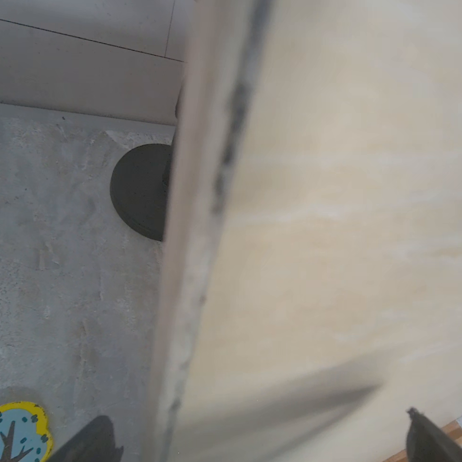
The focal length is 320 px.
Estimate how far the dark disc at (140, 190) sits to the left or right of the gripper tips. 12.8 centimeters left
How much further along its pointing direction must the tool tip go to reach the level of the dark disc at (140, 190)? approximately 25.9 centimeters
